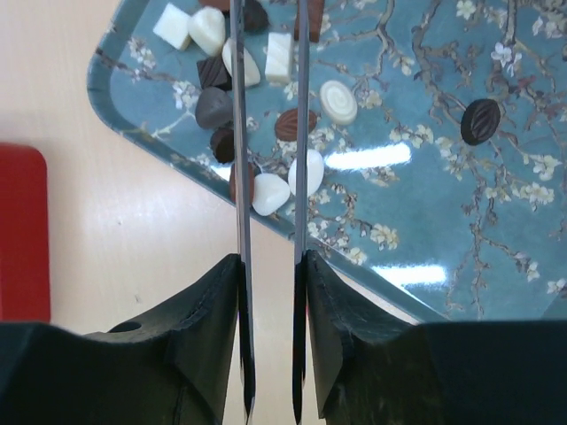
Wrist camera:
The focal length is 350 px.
Viewed in portrait after a clockwise quarter-turn, does the blue floral tray at pixel (449, 227) lie toward the bottom or top?
Answer:
bottom
To get the blue floral tray at pixel (449, 227) out of the picture by the longest sideways route, do I slide it left or right?
Answer:
left
Turning the picture 90 degrees clockwise into portrait, which half would hold the red box at pixel (24, 241), the bottom or top?
Answer:
top
From the viewpoint of someone looking out from the camera, is the red box at pixel (24, 241) on their left or right?
Answer:
left
